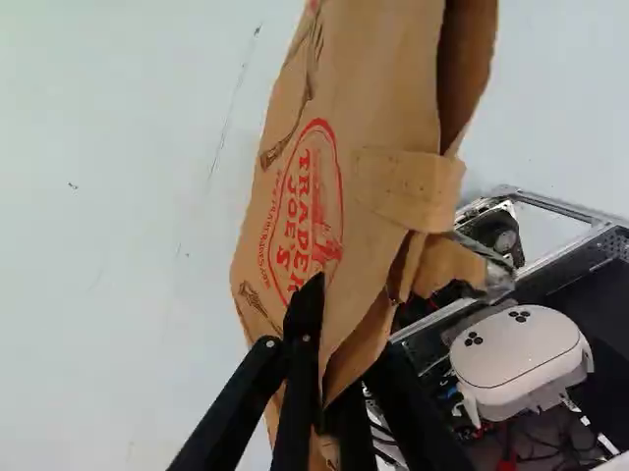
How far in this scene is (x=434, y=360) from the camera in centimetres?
41.8

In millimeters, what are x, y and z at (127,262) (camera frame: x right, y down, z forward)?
(-544, 51, 642)

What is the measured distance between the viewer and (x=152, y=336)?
75.4 cm

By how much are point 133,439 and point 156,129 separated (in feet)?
4.213

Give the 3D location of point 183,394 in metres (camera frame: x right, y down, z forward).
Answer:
(-0.538, 0.580, 0.885)

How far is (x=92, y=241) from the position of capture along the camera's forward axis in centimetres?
60.8

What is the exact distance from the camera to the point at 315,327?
136 mm

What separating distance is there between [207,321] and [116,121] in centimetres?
58.2

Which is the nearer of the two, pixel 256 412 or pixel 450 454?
pixel 450 454

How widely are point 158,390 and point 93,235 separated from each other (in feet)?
2.057

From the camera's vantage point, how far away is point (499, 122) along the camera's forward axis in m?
0.580

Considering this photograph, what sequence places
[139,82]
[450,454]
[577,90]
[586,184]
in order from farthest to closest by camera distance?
[586,184] → [577,90] → [139,82] → [450,454]

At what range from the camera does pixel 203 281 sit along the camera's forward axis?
69.2cm

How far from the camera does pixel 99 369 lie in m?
0.791

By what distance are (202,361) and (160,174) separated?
642 millimetres

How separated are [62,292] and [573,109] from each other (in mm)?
1494

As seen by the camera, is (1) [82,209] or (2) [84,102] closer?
(2) [84,102]

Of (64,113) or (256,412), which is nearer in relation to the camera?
(256,412)

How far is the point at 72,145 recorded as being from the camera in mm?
512

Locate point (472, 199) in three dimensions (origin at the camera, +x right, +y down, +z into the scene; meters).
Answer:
(0.422, -0.127, 0.661)

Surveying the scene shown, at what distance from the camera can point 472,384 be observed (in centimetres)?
29.3

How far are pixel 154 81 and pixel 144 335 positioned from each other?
2.382 feet

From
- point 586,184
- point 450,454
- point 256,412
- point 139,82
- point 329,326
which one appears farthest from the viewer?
point 586,184
